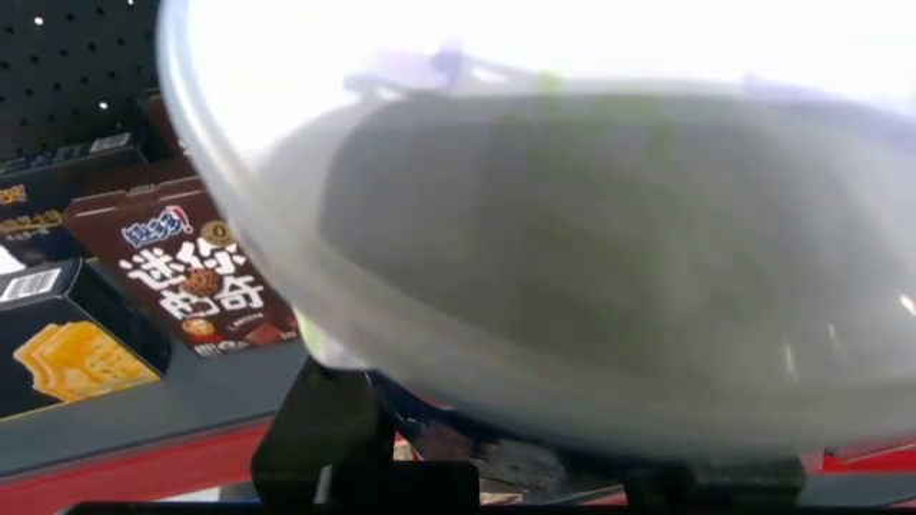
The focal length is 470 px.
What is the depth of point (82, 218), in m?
0.25
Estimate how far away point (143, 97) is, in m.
0.34
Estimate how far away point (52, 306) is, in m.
0.28
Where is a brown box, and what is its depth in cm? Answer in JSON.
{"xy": [145, 221], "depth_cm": 25.8}
